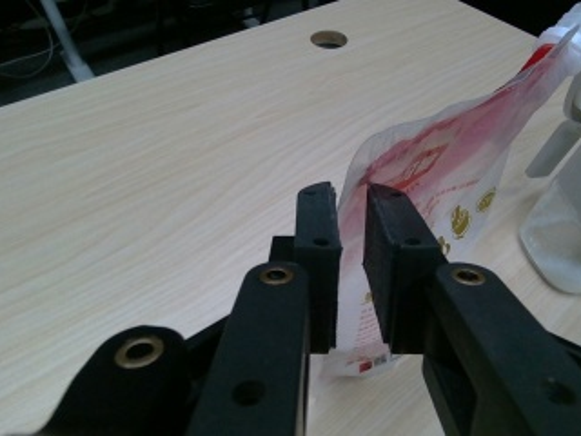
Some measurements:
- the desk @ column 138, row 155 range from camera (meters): 0.383
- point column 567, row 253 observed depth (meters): 0.269
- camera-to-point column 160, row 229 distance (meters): 0.328
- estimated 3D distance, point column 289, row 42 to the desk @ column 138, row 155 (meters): 0.256
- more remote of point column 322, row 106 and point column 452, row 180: point column 322, row 106
